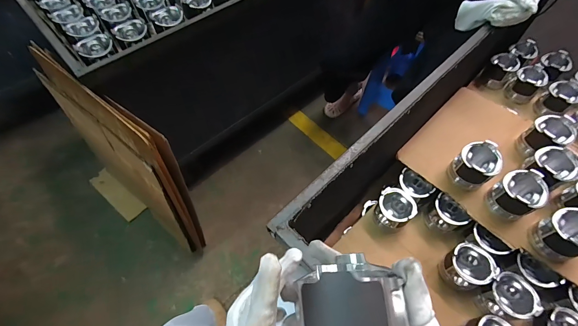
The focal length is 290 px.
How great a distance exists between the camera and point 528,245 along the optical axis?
1.955ft

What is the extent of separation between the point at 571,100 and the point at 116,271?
1564 millimetres

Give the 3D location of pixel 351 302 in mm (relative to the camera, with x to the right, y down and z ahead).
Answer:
(41, 93, 190)

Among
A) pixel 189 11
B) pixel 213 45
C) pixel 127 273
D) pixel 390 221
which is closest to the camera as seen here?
pixel 390 221

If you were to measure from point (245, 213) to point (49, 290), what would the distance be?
76.6 cm

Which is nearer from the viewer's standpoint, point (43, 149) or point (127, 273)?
point (127, 273)

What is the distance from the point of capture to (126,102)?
0.762 meters

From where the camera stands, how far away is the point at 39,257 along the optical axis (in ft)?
3.624

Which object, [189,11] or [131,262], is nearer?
[189,11]

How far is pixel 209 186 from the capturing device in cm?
123.3

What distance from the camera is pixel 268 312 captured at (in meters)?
0.180

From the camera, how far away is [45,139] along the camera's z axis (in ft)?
4.457

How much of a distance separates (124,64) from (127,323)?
813 mm

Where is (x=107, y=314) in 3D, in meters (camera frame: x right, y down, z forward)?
(-0.601, 0.500, 0.945)

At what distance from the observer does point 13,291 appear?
3.370 ft

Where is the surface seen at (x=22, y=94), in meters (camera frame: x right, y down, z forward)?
(-1.240, -0.319, 1.329)

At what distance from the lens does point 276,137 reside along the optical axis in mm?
1378

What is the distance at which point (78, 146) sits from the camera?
4.466 ft

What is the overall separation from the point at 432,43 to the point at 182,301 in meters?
1.202

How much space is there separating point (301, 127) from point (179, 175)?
0.781 m

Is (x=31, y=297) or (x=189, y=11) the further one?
(x=31, y=297)

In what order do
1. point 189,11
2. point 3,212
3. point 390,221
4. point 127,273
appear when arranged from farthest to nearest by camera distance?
1. point 3,212
2. point 127,273
3. point 189,11
4. point 390,221

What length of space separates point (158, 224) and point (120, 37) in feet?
2.313
